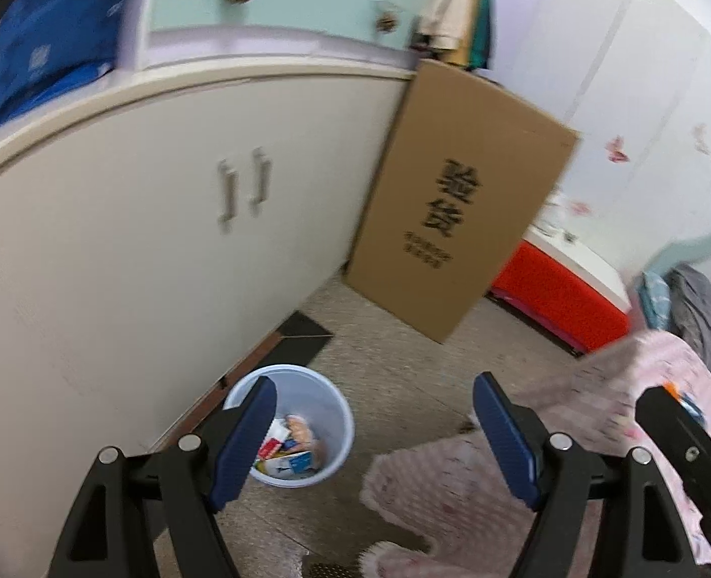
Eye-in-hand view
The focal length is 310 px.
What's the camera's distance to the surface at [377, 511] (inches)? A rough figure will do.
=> That's 20 inches.
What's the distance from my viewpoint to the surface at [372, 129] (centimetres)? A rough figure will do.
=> It's about 71 centimetres away.
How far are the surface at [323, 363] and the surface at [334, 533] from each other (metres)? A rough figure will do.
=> Looks like 0.50 metres.
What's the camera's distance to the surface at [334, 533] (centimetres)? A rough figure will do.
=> That's 59 centimetres.
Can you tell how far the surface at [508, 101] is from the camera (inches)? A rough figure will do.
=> 22 inches from the camera.
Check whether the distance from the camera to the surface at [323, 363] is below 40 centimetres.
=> no
